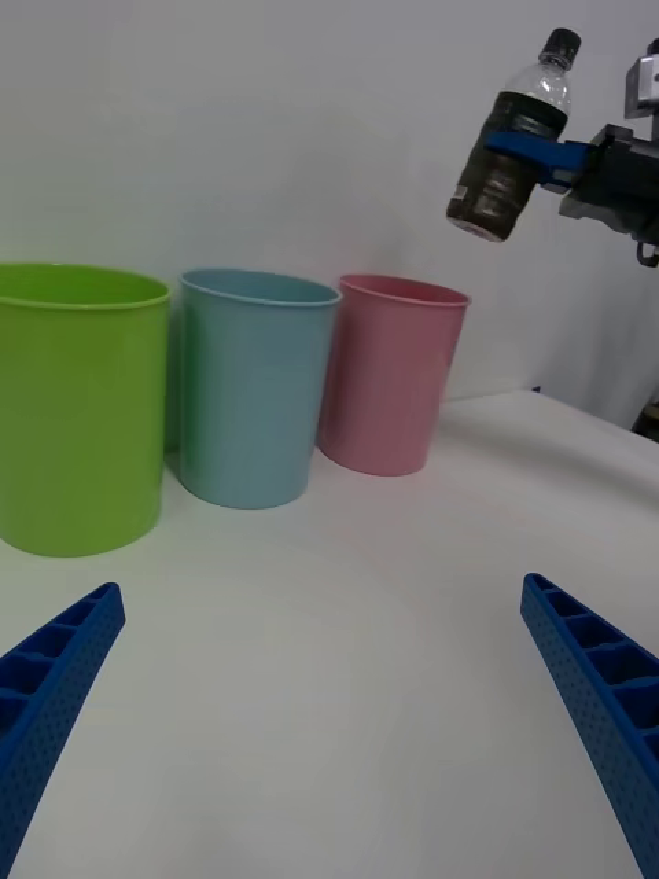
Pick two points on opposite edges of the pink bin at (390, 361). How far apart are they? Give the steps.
Real size ≈ 24.1 cm
Edges: (369, 473), (407, 279)
Size in pixels = √((407 - 369)² + (473 - 279)²) = 198 px
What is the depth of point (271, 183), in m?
0.557
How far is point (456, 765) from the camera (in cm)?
32.9
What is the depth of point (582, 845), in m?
0.300
